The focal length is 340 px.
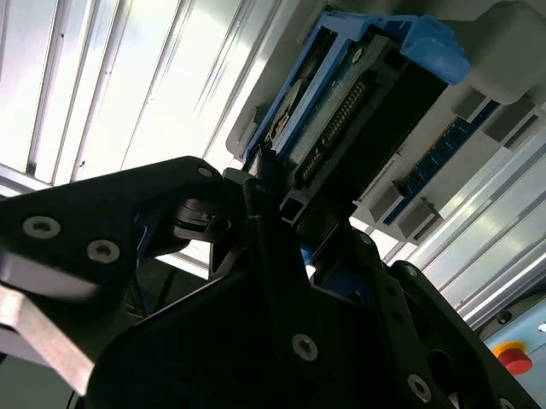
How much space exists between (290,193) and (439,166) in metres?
0.204

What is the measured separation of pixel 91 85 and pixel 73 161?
78 millimetres

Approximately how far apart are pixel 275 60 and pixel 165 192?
7.97 inches

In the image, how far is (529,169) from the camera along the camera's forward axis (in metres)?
0.307

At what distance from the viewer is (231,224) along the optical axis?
0.362 feet

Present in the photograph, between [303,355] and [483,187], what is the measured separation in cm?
32.3

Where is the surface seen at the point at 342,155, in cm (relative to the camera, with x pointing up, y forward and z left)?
(1.5, 10.9, -2.3)

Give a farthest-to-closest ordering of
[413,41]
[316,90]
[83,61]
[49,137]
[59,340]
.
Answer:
[49,137]
[83,61]
[316,90]
[413,41]
[59,340]

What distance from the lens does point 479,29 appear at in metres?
0.127

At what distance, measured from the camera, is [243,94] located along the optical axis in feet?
0.921

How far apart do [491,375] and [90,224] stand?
0.103 meters

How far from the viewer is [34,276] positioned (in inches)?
2.43

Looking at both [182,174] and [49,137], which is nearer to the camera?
[182,174]

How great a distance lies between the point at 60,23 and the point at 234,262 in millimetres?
270

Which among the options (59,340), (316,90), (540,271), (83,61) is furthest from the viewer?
(540,271)

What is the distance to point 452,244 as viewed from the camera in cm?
35.3

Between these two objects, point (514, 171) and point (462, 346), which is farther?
point (514, 171)

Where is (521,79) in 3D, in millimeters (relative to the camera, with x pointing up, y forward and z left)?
(48, 131, -98)

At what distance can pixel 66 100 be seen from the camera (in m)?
0.287

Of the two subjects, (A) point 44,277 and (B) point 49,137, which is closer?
(A) point 44,277

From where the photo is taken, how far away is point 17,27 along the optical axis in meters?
0.259

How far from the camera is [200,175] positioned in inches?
4.16

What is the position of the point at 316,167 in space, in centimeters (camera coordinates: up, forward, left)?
(1.2, 11.6, -1.6)
